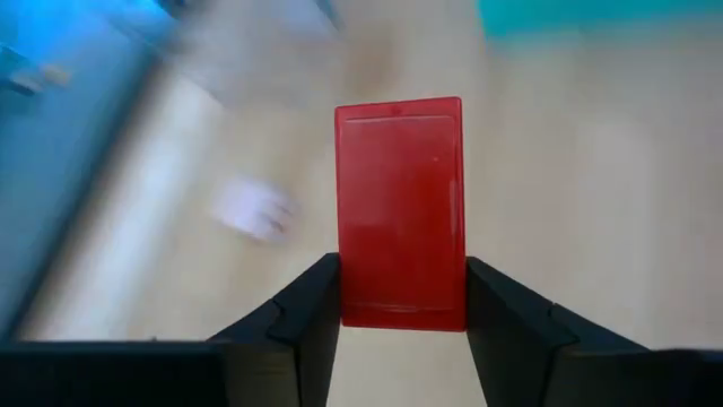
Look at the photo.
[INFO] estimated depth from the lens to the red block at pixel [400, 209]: 96mm
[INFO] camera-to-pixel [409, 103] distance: 96mm
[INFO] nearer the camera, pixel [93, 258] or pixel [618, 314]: pixel [618, 314]
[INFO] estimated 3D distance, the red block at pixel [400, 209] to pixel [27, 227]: 445mm
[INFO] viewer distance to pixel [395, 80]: 301mm
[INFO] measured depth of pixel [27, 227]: 367mm
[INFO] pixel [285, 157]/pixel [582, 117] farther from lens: pixel [285, 157]
